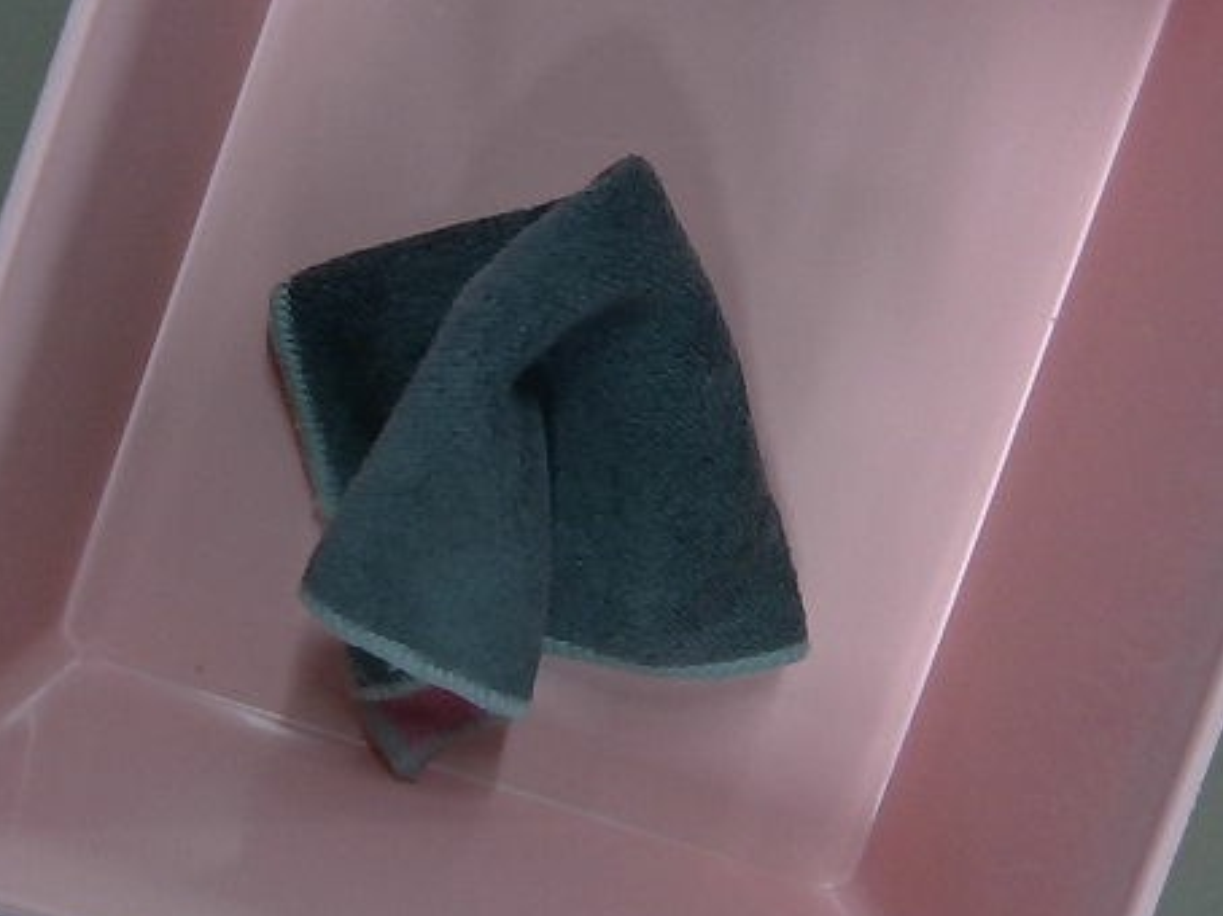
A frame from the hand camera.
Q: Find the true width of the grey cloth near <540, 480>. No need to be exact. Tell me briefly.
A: The grey cloth near <540, 480>: about 10 centimetres.
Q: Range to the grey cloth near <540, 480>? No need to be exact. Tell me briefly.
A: It's about 28 centimetres away.
